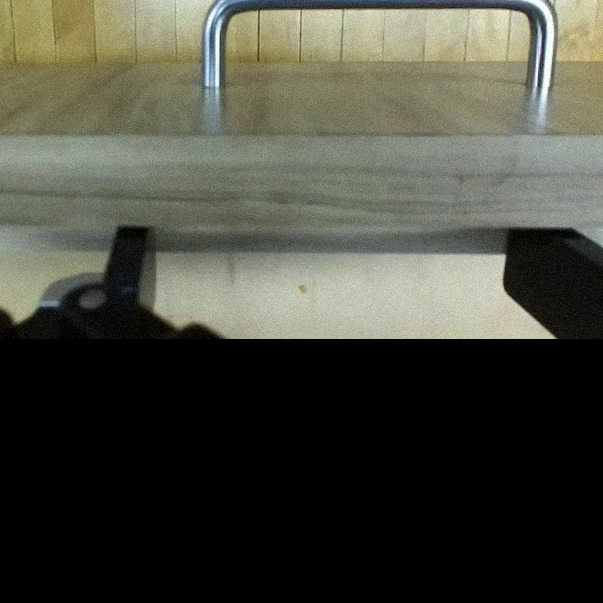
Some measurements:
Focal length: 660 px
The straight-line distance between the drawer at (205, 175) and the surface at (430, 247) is 5.2 centimeters.
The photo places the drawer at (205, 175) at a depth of 13.9 centimeters.
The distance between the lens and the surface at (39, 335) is 10.8 centimeters.
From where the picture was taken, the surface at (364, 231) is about 14.8 centimeters away.
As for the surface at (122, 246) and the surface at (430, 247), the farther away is the surface at (430, 247).
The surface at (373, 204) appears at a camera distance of 14.5 centimeters.
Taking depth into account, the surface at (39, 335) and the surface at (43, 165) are 4.1 centimeters apart.
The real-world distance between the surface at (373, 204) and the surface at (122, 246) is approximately 5.4 centimeters.
